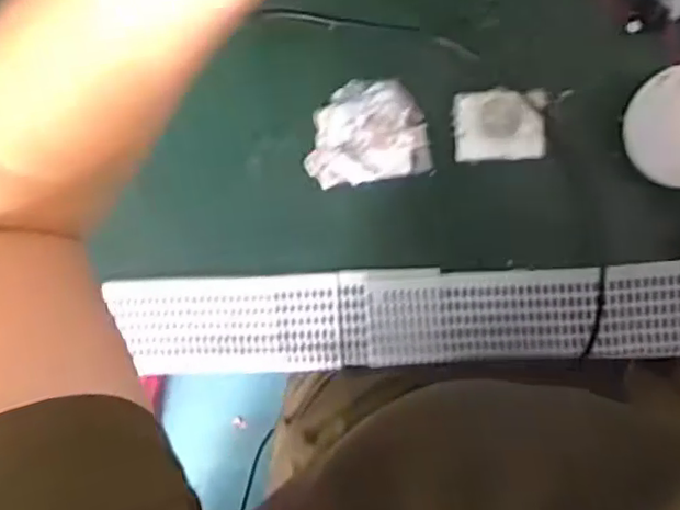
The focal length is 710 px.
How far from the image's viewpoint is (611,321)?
38.5cm

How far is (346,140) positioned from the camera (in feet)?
1.29

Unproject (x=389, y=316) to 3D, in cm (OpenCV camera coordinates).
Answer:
(2.9, 3.5, 40.6)

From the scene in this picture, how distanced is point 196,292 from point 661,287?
0.846ft

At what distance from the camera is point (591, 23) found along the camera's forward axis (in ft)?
1.22

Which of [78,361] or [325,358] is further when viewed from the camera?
[325,358]

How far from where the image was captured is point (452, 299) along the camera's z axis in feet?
1.31

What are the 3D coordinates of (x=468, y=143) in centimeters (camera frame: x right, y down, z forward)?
(7.1, -6.2, 38.9)

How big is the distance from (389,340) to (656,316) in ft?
0.48

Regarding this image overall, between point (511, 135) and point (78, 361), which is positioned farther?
point (511, 135)

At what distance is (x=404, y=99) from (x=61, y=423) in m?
0.26

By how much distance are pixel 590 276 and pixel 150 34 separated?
26.1 centimetres

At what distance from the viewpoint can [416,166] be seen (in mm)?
393

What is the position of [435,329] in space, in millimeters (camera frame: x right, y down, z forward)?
(55, 43, 403)

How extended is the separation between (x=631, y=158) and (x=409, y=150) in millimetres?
117

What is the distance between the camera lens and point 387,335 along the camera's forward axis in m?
0.41

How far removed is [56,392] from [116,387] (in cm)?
2.0

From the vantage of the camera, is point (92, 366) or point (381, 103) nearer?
point (92, 366)

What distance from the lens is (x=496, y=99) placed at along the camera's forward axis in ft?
1.26

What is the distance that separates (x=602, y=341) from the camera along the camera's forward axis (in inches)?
15.27

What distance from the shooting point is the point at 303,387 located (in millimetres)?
569
